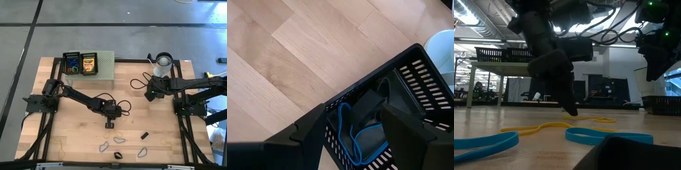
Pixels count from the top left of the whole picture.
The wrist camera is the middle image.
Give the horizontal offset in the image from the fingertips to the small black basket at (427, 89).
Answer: Right by 10.4 centimeters.
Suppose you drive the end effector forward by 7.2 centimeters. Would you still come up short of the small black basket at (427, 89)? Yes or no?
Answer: Yes.
